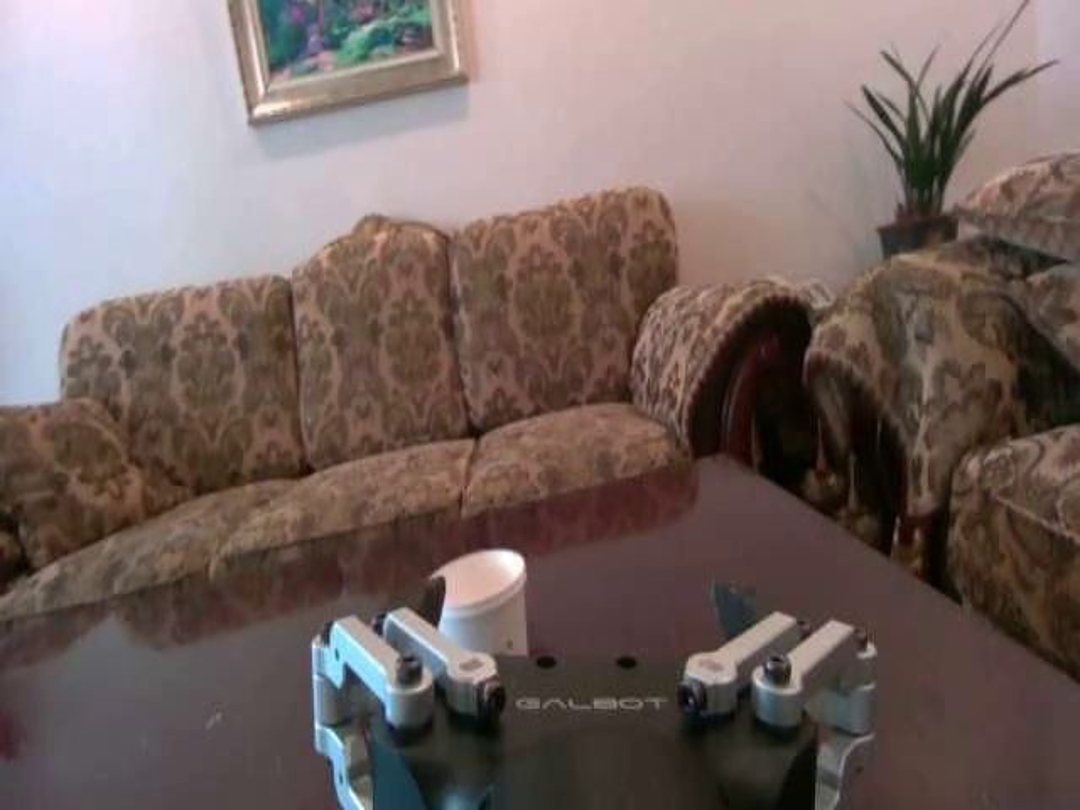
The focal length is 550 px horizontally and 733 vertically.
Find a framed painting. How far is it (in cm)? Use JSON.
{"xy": [313, 54], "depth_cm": 195.1}
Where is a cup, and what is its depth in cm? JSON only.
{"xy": [481, 620], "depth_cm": 37.1}
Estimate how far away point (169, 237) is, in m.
1.99
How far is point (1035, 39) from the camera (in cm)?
212.2
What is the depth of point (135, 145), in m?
1.95
